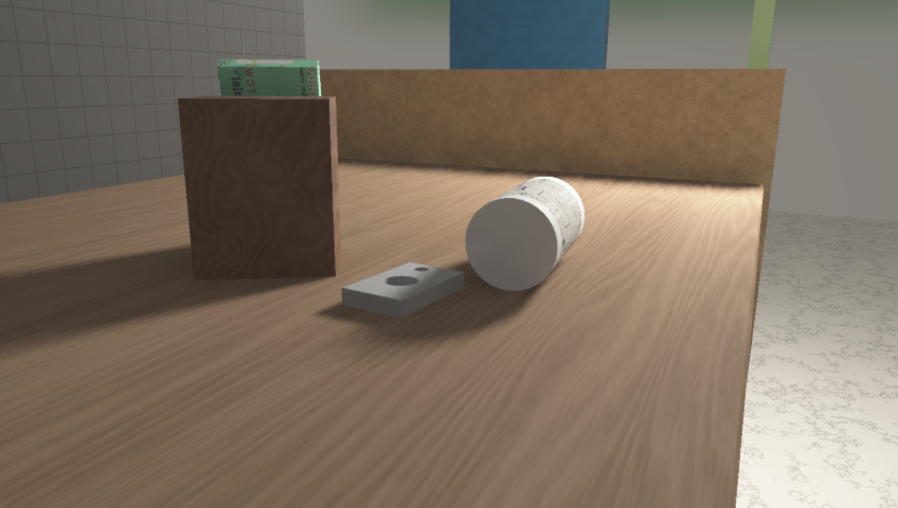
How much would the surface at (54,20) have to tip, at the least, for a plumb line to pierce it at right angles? 90 degrees
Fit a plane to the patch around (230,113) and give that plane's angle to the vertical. 0 degrees
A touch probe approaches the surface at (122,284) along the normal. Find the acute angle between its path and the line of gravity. 0 degrees
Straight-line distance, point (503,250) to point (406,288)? 8 cm
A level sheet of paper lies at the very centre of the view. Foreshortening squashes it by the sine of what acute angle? 14 degrees
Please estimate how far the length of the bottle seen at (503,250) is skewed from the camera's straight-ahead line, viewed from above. 20 degrees
